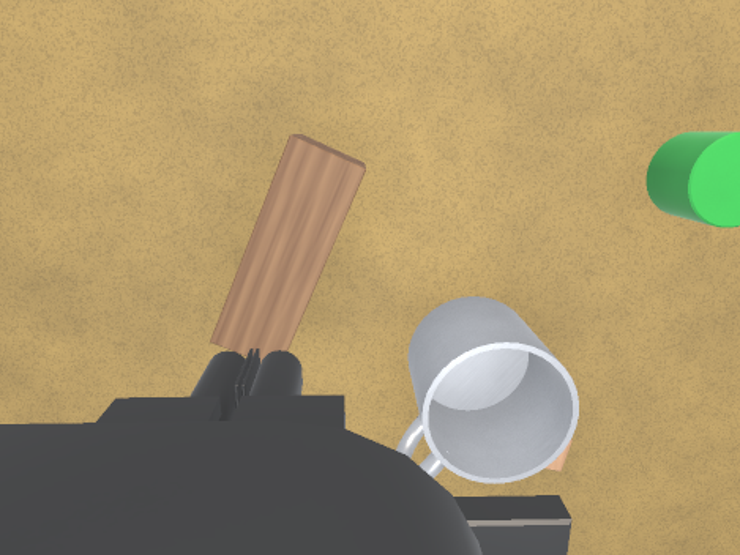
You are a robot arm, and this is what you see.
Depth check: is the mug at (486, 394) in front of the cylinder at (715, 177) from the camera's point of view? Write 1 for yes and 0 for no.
0
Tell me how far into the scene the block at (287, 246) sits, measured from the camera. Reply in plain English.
I'd say 27.4cm.
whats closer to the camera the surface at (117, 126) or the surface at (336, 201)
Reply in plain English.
The surface at (336, 201) is closest.
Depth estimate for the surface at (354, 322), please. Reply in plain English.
The surface at (354, 322) sits about 34.6cm away.
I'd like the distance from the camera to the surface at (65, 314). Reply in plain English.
Estimated at 34.0cm.
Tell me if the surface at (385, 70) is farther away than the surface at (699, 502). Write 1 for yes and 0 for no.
0
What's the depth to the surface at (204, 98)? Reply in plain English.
Roughly 31.3cm.
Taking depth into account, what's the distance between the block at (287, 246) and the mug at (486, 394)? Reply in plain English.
I'd say 16.4cm.
